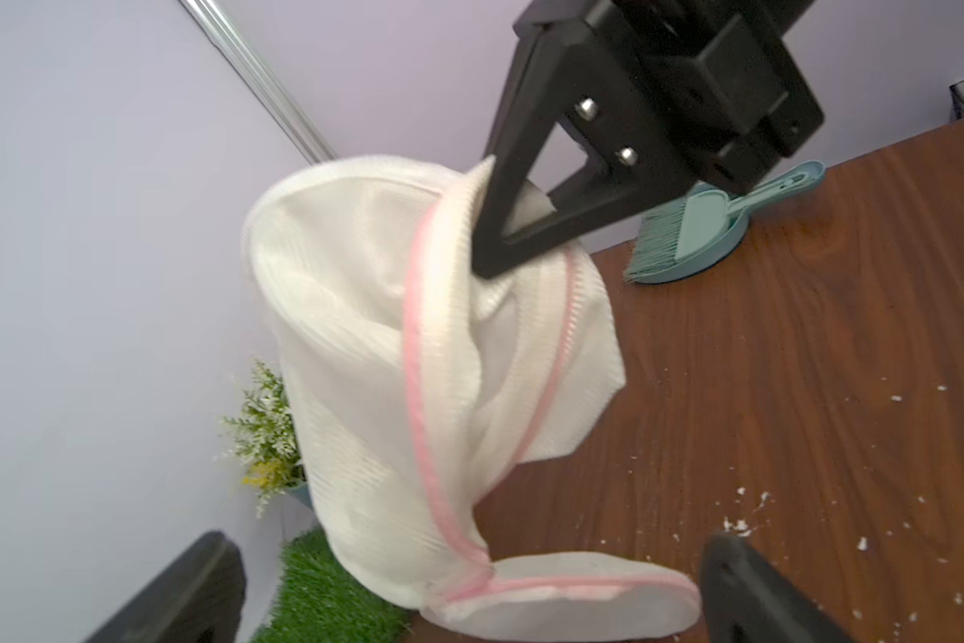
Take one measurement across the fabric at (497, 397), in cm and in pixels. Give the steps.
True size ≈ 12.5 cm
Endpoints: (303, 458), (620, 360)
Size in the image = √((620 - 303)² + (458 - 360)²) = 332 px
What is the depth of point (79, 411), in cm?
48.5
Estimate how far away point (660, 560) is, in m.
0.360
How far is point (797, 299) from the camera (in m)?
0.446
